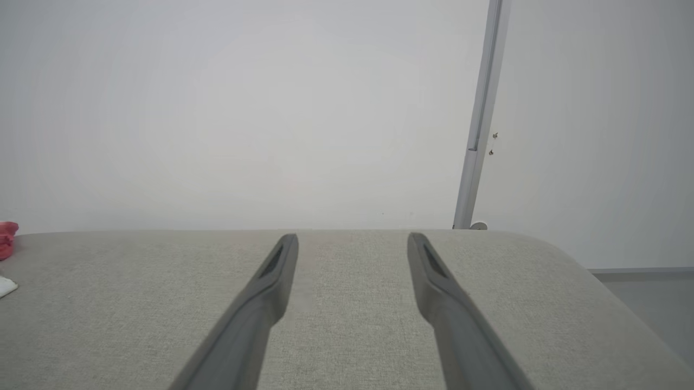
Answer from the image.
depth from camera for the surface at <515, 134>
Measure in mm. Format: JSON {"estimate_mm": 590}
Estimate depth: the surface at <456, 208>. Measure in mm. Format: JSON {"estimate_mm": 631}
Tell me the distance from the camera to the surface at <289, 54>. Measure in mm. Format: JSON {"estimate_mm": 485}
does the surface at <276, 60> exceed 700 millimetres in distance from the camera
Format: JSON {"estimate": false}
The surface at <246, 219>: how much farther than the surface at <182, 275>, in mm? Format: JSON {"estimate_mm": 261}
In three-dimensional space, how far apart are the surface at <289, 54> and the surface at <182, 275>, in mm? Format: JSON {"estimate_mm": 404}
